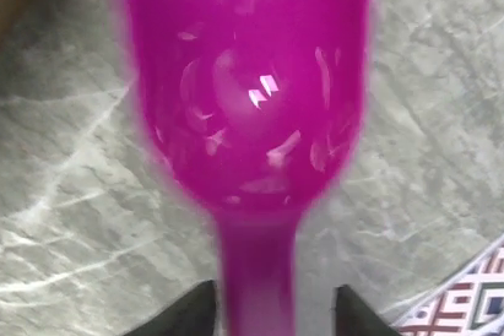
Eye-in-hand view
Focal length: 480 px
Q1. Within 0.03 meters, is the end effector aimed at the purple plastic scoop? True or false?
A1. False

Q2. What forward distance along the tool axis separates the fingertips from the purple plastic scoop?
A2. 0.029 meters

